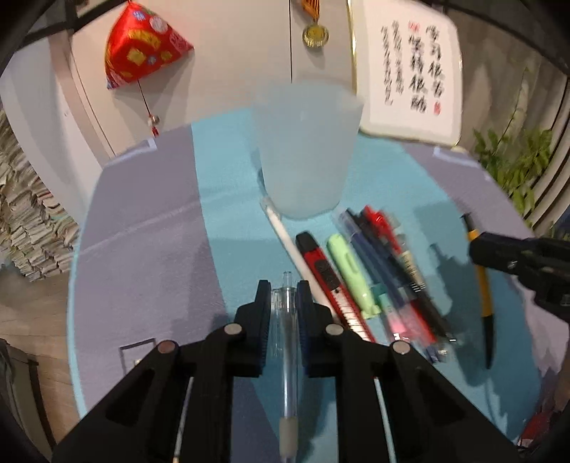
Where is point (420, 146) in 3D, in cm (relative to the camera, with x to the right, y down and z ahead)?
(19.2, -12.3, 25.2)

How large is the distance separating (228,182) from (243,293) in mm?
116

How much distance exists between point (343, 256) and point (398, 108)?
234 millimetres

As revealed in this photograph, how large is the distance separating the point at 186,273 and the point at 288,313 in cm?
8.7

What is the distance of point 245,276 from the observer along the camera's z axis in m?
0.156

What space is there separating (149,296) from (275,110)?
162 millimetres

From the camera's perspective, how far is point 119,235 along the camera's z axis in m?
0.178

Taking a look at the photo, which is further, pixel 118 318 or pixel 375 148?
pixel 375 148

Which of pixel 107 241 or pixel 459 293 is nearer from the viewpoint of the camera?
pixel 459 293

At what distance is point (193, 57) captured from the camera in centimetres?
34.0

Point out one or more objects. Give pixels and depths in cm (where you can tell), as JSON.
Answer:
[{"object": "teal mat", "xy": [232, 213], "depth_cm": 18.9}, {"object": "medal", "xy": [315, 34]}, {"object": "green highlighter", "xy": [351, 270], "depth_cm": 14.5}, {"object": "red utility knife", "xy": [328, 278], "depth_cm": 14.5}, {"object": "frosted white cup", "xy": [306, 152], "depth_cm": 12.9}, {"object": "red fabric ornament", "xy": [142, 49]}]

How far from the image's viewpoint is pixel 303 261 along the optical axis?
0.524ft

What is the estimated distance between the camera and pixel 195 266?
16.0 cm

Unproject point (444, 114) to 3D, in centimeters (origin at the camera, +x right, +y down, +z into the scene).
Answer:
(24.1, -18.0, 22.9)

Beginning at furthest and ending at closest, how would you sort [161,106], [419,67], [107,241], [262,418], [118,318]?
1. [161,106]
2. [419,67]
3. [107,241]
4. [118,318]
5. [262,418]

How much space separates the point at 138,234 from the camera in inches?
7.01

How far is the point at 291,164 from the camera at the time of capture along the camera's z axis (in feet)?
0.454

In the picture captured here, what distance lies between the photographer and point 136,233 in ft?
0.587
